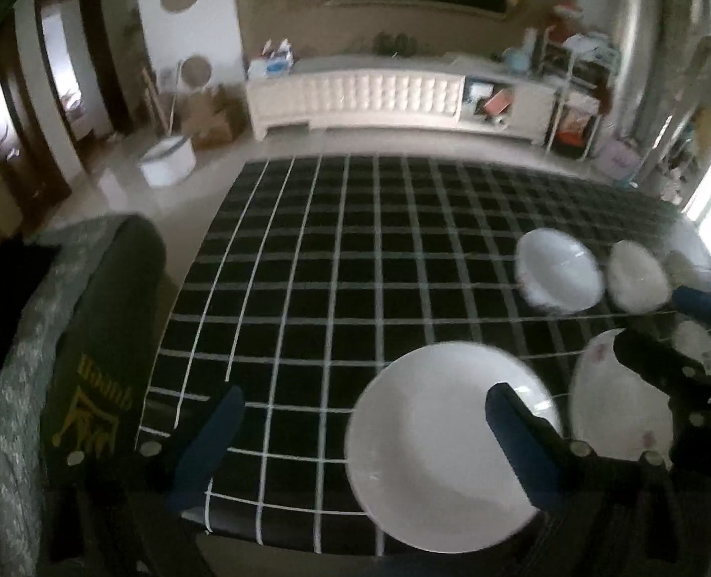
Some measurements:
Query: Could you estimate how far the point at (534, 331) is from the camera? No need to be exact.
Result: About 28cm
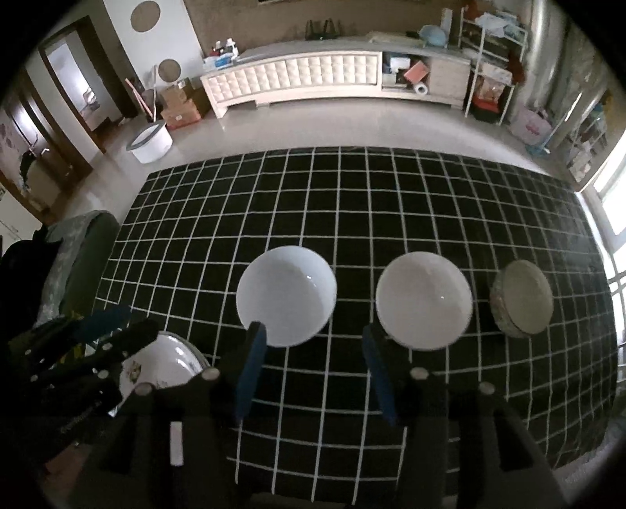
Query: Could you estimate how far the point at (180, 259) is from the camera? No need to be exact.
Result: About 33cm
